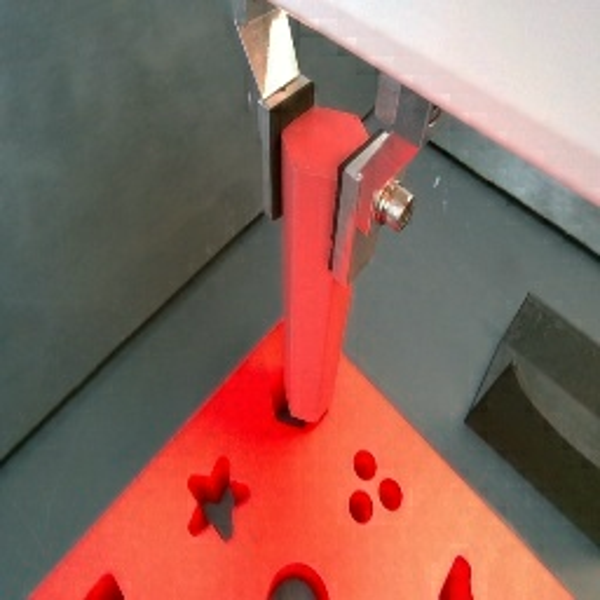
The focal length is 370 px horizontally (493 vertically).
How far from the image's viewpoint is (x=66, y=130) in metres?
0.28

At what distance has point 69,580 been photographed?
0.653 ft

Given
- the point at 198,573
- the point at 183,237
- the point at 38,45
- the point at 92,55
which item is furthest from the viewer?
the point at 183,237

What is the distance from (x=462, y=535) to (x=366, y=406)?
81mm

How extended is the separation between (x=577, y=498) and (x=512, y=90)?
287 mm

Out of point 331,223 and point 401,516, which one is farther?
point 401,516

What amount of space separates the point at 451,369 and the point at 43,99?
0.37 meters

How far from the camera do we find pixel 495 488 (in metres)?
0.28

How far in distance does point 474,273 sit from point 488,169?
125mm

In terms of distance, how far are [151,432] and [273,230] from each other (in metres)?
0.19

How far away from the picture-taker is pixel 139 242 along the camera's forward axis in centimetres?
31.8

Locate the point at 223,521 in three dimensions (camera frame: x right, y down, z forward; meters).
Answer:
(-0.048, 0.114, 0.253)

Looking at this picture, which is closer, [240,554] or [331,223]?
[331,223]

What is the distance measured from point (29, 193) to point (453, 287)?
0.37 meters

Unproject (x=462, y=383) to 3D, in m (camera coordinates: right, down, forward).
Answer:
(0.150, 0.053, 0.323)

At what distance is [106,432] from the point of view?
0.938 feet

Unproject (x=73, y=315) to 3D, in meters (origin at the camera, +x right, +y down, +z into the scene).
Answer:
(-0.174, 0.008, 0.289)

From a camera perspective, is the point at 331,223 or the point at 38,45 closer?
the point at 331,223

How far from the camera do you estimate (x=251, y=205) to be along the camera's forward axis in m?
0.39

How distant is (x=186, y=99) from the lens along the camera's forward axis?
334 millimetres

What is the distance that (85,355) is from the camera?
296 millimetres

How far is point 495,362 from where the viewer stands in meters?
0.33

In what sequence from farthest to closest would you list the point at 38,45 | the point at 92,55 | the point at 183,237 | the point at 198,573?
the point at 183,237
the point at 92,55
the point at 38,45
the point at 198,573
